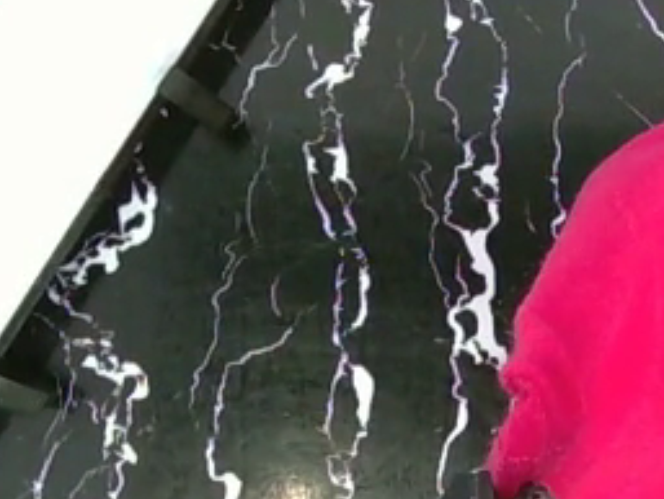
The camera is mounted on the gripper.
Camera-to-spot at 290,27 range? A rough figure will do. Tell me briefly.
18 in or so.
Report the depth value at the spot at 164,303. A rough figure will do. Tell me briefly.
Maybe 18 in.
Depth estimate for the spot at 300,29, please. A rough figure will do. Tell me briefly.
Maybe 18 in.
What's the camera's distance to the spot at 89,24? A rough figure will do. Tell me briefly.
I'd estimate 17 in.
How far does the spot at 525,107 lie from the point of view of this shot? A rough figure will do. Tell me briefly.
18 in or so.
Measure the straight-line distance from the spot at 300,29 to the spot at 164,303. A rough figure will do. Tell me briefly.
My estimate is 5 in.
